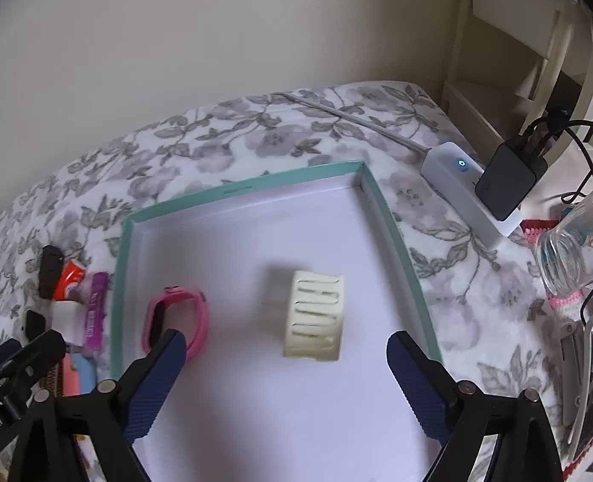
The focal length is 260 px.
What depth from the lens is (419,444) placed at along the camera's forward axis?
12.7 centimetres

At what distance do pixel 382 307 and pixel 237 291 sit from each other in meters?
0.111

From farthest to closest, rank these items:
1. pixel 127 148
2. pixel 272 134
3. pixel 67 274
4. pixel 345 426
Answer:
pixel 127 148 → pixel 272 134 → pixel 67 274 → pixel 345 426

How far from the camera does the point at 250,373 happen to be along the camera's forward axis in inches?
6.52

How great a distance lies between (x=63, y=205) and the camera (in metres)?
0.289

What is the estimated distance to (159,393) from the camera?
72 millimetres

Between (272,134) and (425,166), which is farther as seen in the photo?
(272,134)

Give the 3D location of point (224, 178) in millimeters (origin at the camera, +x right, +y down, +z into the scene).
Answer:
(-75, -66, 263)

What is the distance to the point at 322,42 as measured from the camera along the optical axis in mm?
313

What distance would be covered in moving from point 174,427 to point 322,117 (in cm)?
35.7

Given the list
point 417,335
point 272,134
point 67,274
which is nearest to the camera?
point 417,335

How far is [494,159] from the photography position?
158mm

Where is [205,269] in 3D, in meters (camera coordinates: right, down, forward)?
(-0.076, 0.023, 0.209)

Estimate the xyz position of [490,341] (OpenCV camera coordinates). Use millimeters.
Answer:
(160, 78, 160)

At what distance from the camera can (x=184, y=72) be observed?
1.015ft

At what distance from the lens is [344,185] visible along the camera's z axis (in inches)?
9.44

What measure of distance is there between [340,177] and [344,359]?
15.4 centimetres

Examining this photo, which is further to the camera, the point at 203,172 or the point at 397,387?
the point at 203,172

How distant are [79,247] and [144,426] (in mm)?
289

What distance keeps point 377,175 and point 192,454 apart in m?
0.295

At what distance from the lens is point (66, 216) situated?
0.879 feet

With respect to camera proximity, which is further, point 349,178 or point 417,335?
point 349,178

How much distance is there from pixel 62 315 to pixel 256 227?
0.708ft
